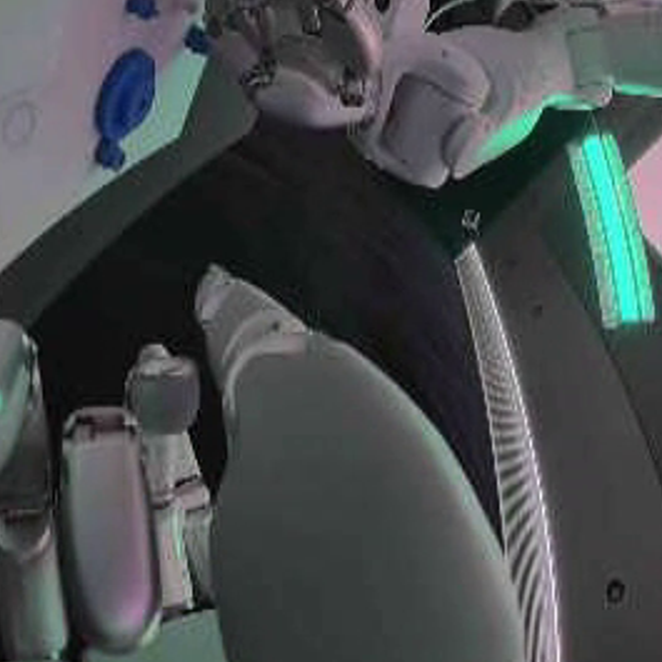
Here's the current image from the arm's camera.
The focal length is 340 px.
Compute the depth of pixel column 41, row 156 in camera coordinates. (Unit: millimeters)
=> 156 mm
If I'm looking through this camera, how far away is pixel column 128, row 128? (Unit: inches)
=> 8.6 in
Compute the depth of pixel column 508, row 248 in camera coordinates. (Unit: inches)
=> 103.5 in
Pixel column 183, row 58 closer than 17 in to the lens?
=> yes
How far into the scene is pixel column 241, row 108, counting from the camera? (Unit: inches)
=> 22.6 in
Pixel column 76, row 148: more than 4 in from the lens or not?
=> yes
